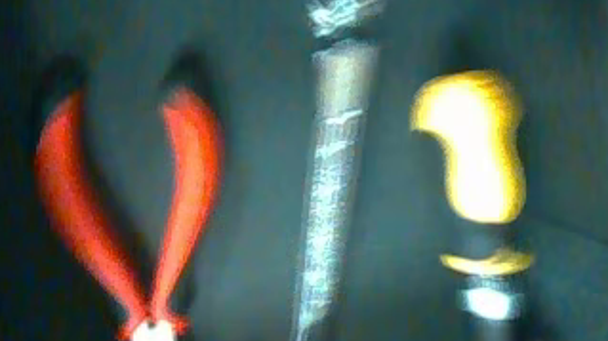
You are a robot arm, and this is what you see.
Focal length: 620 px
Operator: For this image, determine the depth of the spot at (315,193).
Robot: Roughly 21.6 centimeters.
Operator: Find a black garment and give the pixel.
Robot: Not in this picture.
